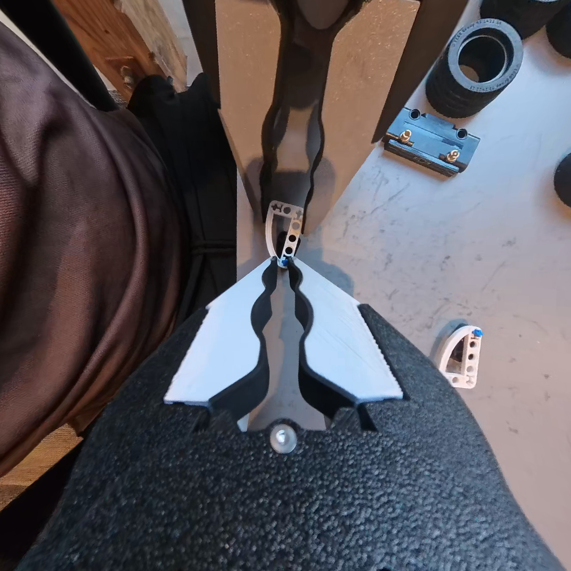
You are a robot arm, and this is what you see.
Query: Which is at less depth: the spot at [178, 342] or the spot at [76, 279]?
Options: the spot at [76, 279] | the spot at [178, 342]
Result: the spot at [178, 342]
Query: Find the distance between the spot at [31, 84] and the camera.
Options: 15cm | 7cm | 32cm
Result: 15cm
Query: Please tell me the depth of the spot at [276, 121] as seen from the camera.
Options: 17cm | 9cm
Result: 17cm
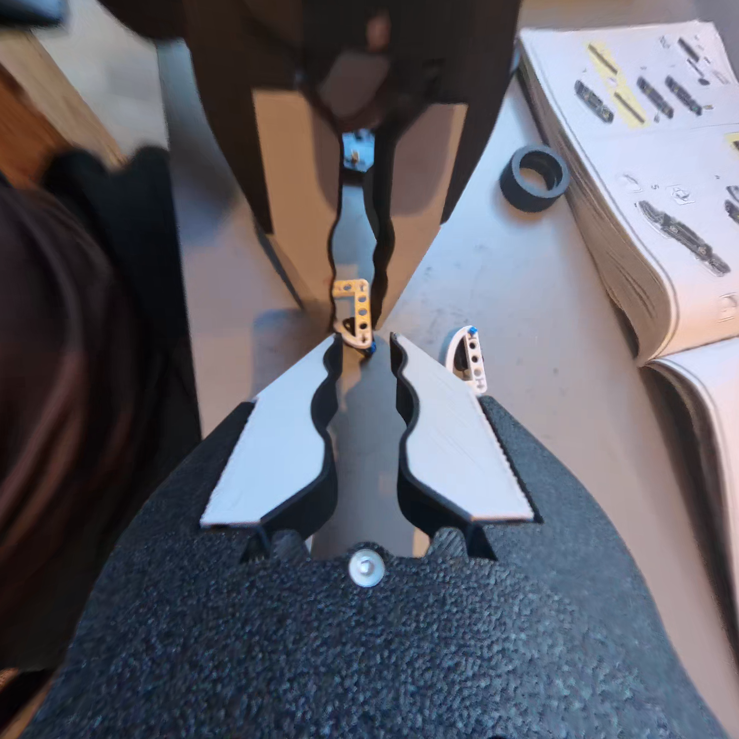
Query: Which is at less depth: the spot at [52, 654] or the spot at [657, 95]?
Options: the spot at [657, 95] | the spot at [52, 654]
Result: the spot at [52, 654]
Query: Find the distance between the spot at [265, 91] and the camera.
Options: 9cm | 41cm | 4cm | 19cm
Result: 9cm
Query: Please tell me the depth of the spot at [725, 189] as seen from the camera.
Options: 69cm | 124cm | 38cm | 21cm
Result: 21cm
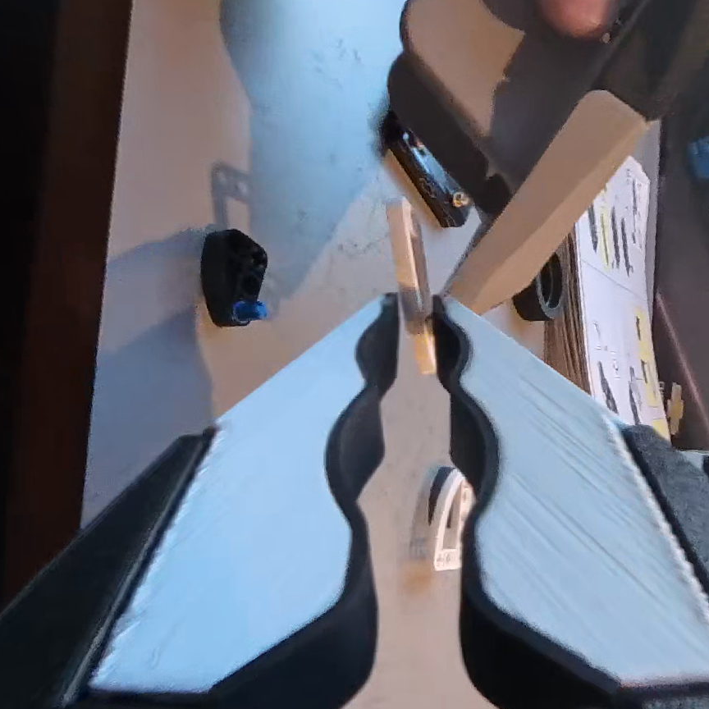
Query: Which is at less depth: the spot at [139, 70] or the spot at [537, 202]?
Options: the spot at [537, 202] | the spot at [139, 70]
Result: the spot at [537, 202]
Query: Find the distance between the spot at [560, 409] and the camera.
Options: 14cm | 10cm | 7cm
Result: 10cm
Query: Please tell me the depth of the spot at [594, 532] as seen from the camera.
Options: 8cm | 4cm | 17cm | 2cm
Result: 8cm
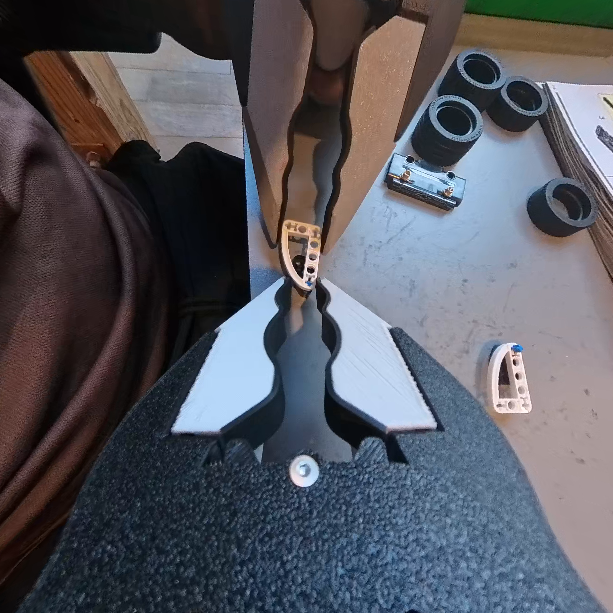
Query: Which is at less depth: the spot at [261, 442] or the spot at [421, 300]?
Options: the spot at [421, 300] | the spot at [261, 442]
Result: the spot at [261, 442]
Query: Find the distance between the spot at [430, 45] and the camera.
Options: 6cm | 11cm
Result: 11cm
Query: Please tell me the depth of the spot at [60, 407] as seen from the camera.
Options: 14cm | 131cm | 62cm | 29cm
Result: 14cm
